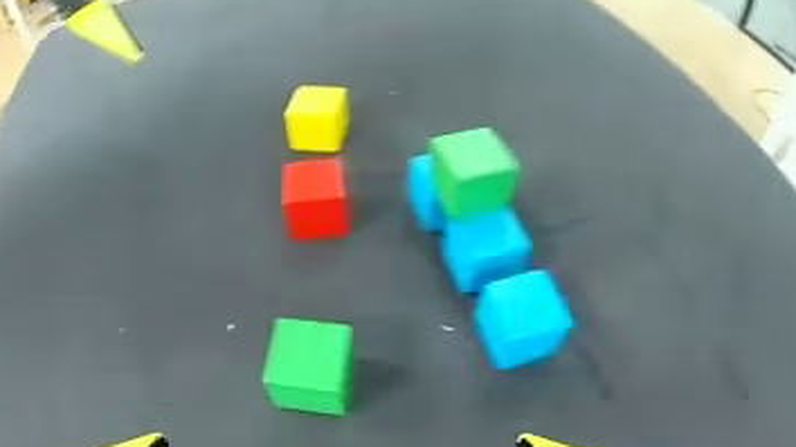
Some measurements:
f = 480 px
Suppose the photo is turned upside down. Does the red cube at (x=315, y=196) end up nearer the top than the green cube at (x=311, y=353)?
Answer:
no
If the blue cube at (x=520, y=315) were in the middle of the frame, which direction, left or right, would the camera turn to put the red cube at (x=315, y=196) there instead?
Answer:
left
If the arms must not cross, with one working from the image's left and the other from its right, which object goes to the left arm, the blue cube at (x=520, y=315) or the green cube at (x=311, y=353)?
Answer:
the green cube
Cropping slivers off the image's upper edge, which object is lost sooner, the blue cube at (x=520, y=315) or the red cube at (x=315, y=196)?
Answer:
the red cube
